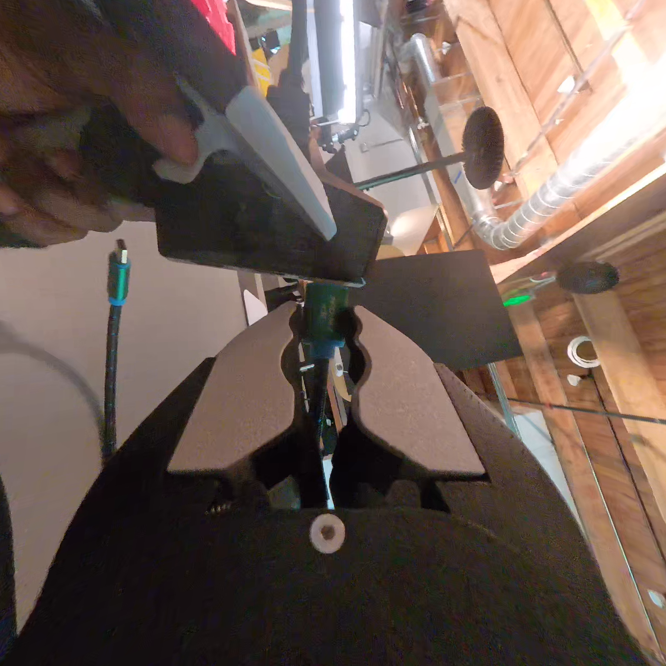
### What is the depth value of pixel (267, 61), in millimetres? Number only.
2520

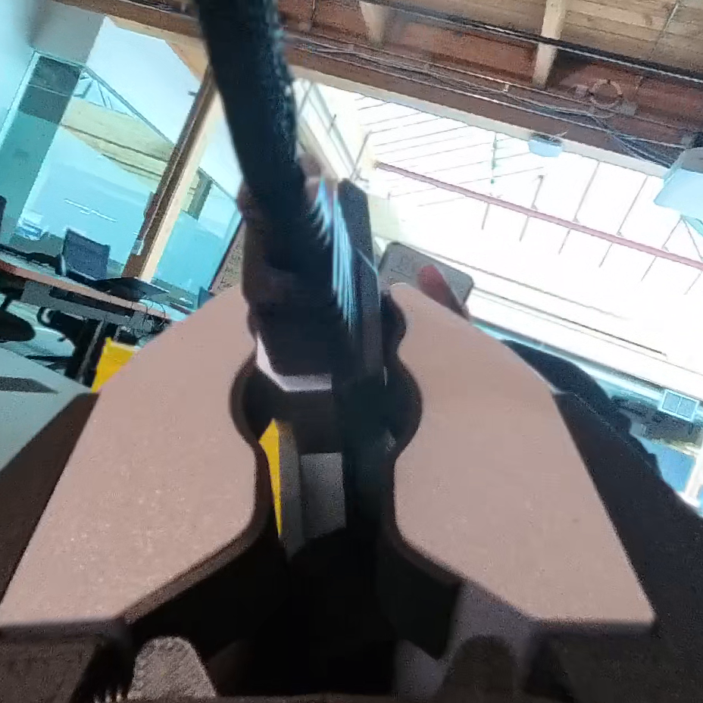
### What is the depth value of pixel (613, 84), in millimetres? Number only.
4174

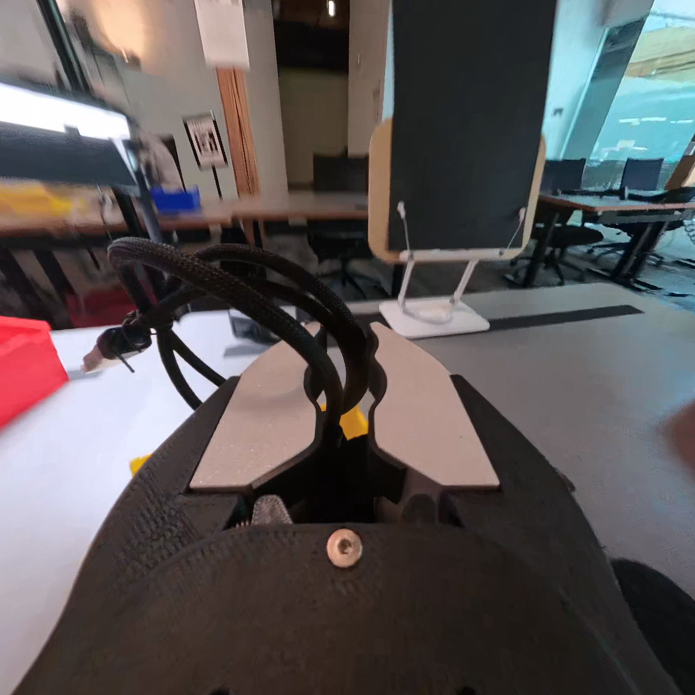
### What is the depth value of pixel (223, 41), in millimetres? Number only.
1894

